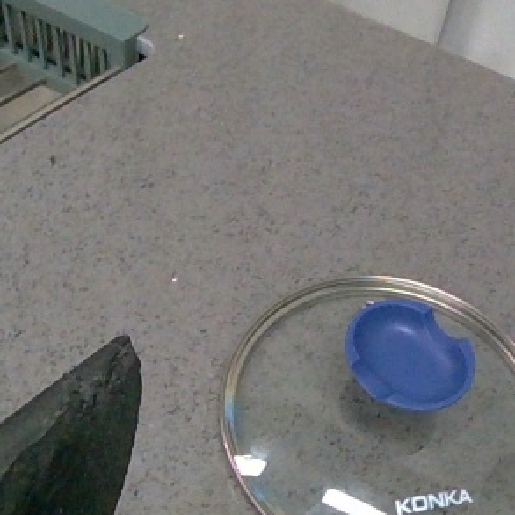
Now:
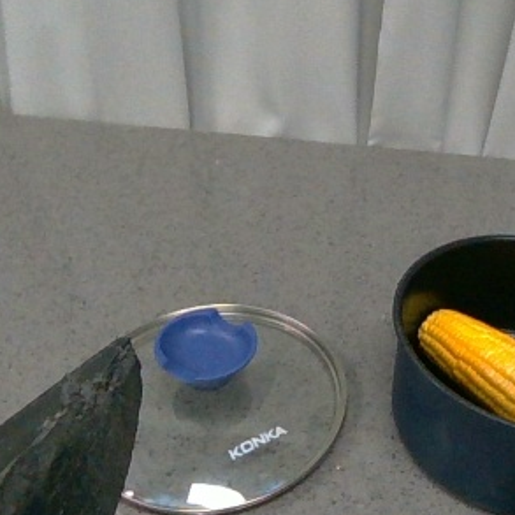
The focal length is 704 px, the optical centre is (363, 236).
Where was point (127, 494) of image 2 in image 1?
[256, 500]
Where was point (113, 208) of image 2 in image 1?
[332, 115]
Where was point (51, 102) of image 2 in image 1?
out of view
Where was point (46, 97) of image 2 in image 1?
out of view
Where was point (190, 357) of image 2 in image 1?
[386, 362]
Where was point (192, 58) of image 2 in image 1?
out of view
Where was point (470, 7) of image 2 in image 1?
out of view
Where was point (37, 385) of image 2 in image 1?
[197, 311]
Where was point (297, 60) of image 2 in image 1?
out of view
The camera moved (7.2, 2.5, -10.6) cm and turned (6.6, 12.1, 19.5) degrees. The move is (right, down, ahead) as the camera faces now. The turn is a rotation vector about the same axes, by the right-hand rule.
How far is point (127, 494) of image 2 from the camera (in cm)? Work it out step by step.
Same point in image 1: (256, 500)
Lens distortion: small
With the camera's turn undone = (256, 500) rotated by (-6.6, -12.1, -19.5) degrees = (210, 660)
Shift in y = 660 − 494 = 166 px
Pixels from centre = 660 − 236 = 424 px
Depth = (focal length × move down − pixels from centre × move ahead) / shift = (704 × 2.5 − 424 × (-10.6)) / 166 = (1760 − (-4494.4)) / 166 = 6254.4 / 166 = 37.7 cm
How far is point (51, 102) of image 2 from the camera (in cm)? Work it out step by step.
Same point in image 1: out of view, so can't triangulate
Estimated depth ≈ 76.1 cm
